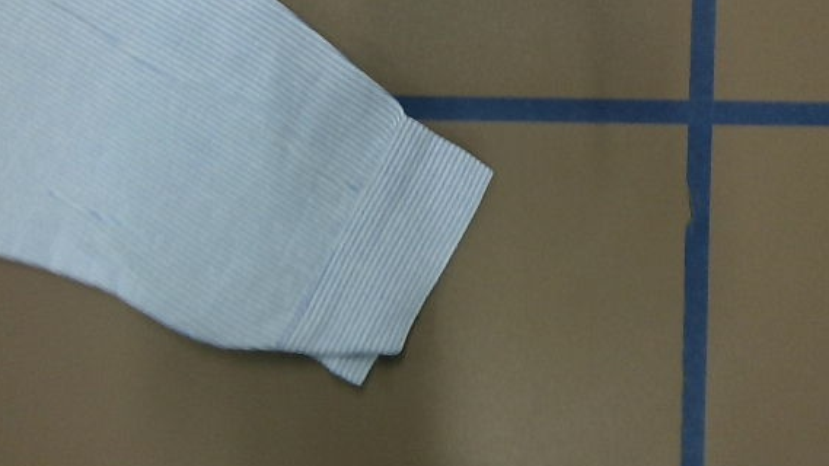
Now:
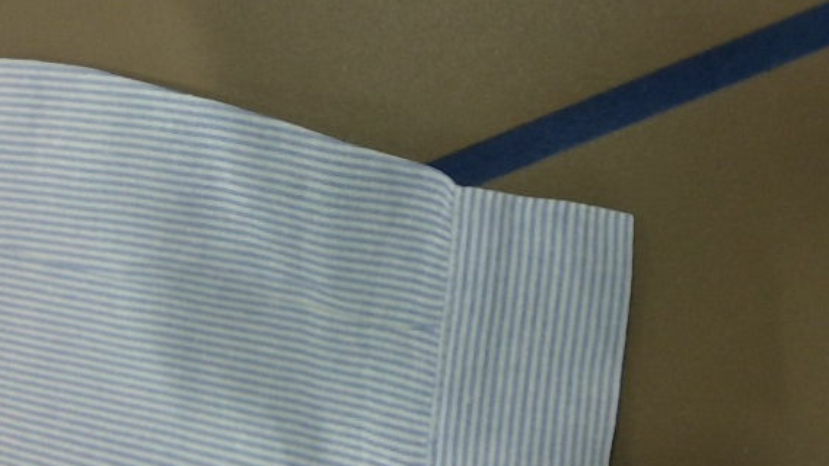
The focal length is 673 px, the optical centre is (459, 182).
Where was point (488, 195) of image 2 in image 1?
[420, 127]
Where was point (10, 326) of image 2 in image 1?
[93, 87]
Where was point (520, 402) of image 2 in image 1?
[391, 248]
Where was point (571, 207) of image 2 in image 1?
[462, 153]
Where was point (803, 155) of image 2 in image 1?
[595, 176]
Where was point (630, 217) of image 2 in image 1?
[491, 172]
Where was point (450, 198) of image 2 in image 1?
[398, 120]
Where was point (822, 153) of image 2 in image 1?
[605, 179]
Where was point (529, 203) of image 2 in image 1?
[440, 141]
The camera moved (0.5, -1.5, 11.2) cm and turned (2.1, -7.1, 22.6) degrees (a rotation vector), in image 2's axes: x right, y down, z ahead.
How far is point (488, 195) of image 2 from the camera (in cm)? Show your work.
In image 1: (420, 127)
Lens distortion: small
With the camera's turn undone = (420, 127) rotated by (-2.1, 7.1, -22.6) degrees = (488, 154)
Parallax in y = 154 − 195 = -41 px
Pixels from centre = 154 − 182 = -28 px
Depth = (focal length × move down − pixels from centre × move ahead) / parallax = (673 × (-1.5) − (-28) × 11.2) / (-41) = (-1009.5 − (-313.6)) / (-41) = -695.9 / (-41) = 17.0 cm
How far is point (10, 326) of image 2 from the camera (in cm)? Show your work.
In image 1: (93, 87)
Lens distortion: small
With the camera's turn undone = (93, 87) rotated by (-2.1, 7.1, -22.6) degrees = (190, 240)
Parallax in x = 190 − 10 = 180 px
Pixels from centre = 190 − 459 = -269 px
Depth = (focal length × move right − pixels from centre × move ahead) / parallax = (673 × 0.5 − (-269) × 11.2) / 180 = (336.5 − (-3012.8)) / 180 = 3349.3 / 180 = 18.6 cm
